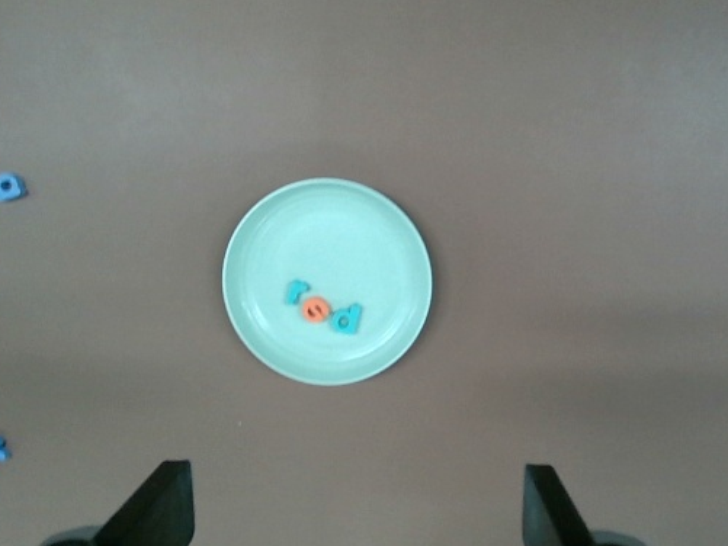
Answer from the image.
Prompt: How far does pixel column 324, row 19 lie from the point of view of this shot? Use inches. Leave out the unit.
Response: 20.5

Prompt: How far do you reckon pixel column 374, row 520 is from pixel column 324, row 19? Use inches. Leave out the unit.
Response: 20.1

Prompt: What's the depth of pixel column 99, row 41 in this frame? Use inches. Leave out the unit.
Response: 21.3

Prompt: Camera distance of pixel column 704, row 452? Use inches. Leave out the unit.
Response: 22.0

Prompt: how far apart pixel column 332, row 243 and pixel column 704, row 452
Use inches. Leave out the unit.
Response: 17.4

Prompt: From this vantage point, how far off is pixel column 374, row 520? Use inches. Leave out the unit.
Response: 23.7

